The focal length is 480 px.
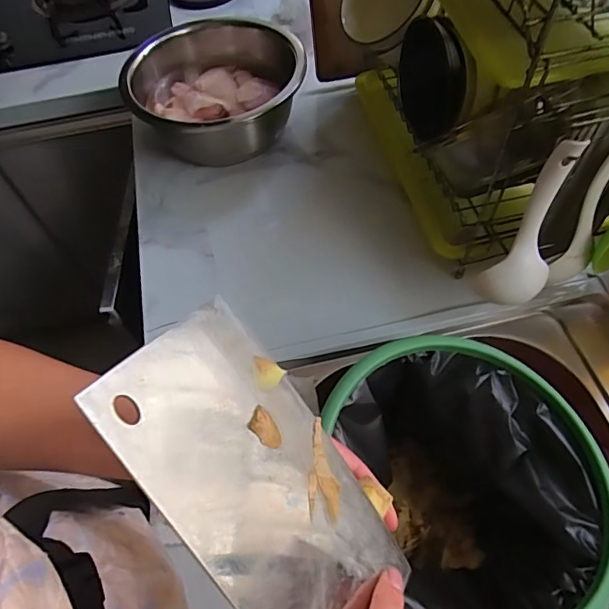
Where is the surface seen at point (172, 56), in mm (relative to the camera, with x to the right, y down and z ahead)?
(-202, -380, 734)

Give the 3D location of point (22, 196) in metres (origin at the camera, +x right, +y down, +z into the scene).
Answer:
(-0.551, -0.211, 0.936)

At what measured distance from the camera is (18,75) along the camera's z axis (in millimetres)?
820

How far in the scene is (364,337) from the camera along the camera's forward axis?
0.53m

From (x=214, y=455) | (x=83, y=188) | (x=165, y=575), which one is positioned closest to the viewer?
(x=214, y=455)

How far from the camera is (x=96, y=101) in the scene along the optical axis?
32.50 inches

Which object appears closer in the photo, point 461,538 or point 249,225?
point 461,538

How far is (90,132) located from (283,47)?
404mm

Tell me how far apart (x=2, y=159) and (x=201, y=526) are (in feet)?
3.00

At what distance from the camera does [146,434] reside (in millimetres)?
194

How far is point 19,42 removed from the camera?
0.98 metres

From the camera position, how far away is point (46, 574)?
232mm

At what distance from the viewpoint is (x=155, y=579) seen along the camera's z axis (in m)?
0.32

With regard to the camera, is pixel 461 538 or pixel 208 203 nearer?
pixel 461 538

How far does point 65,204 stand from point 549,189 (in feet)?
2.95

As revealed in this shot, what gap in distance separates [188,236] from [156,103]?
21.9cm

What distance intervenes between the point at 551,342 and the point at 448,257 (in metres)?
0.17

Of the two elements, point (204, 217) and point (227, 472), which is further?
point (204, 217)

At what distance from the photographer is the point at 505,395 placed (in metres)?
0.44

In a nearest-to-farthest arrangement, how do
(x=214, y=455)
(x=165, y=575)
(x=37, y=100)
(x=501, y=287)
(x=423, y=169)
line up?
(x=214, y=455) < (x=165, y=575) < (x=501, y=287) < (x=423, y=169) < (x=37, y=100)

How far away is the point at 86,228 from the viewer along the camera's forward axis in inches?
39.99

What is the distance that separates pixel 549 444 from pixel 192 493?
343 millimetres

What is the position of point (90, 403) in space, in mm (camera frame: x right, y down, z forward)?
(-81, 38, 182)
